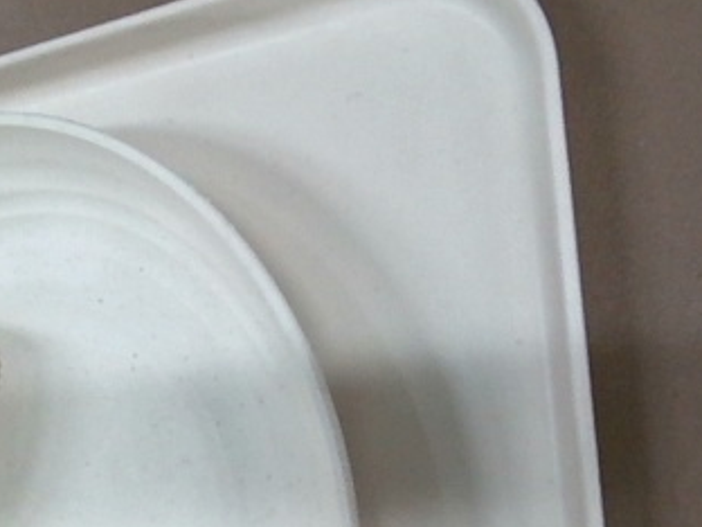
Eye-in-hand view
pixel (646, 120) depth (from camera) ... 17.2 centimeters
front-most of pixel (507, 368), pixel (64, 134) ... pixel (507, 368)
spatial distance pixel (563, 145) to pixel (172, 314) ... 9.6 centimeters
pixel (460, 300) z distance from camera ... 17.8 centimeters
